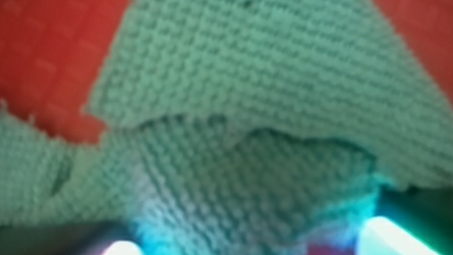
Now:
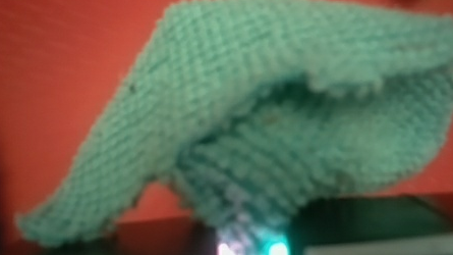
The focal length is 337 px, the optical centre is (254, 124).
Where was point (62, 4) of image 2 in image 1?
out of view
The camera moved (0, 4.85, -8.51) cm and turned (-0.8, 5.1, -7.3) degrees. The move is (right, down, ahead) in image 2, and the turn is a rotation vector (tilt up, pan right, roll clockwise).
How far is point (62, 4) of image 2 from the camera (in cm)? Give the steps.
Match in image 1: out of view, so can't triangulate
Depth ≈ 14.7 cm
